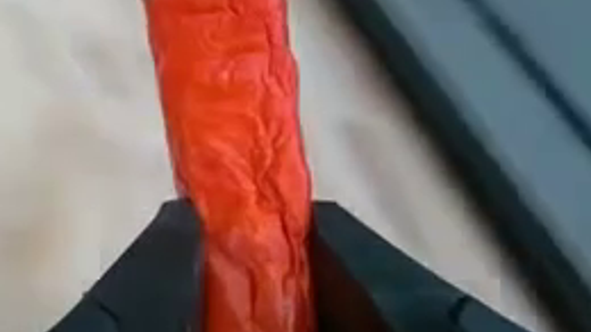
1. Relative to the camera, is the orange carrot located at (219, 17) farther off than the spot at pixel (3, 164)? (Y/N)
N
